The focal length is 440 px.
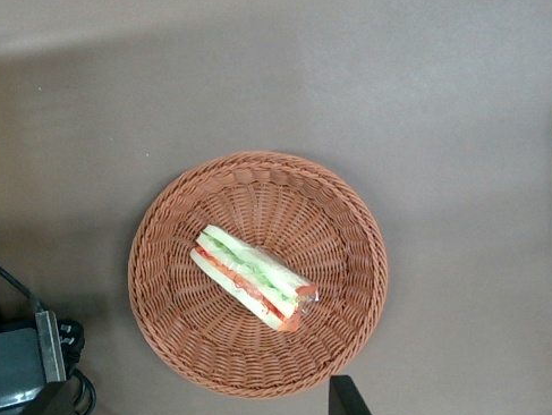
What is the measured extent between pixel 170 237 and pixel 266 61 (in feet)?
0.76

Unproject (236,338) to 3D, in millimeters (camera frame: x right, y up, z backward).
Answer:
(-51, -166, -546)

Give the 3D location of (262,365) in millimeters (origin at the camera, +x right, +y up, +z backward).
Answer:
(-17, -198, -539)

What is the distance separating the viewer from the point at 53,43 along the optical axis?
488mm

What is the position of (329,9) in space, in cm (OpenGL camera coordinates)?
(5.9, 21.9, -50.3)

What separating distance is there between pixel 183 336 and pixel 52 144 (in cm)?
27.3

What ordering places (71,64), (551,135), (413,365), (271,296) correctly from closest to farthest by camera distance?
(271,296) → (71,64) → (551,135) → (413,365)

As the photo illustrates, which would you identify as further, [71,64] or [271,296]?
[71,64]

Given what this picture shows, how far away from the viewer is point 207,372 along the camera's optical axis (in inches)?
20.30

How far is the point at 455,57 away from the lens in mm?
521

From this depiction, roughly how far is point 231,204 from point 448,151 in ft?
0.88

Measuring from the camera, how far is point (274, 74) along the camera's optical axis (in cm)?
51.0

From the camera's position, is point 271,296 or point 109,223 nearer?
point 271,296

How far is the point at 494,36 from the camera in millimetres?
521

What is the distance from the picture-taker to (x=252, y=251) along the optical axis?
476 millimetres

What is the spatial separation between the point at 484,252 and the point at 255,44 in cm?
37.9

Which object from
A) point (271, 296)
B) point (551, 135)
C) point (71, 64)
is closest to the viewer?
point (271, 296)

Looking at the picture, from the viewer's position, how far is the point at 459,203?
0.55m

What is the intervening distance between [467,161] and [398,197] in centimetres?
9.3

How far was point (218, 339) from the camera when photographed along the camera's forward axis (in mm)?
543

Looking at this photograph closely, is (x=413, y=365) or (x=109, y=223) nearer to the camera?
(x=109, y=223)

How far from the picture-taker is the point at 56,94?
0.50m

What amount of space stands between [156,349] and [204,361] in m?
0.06
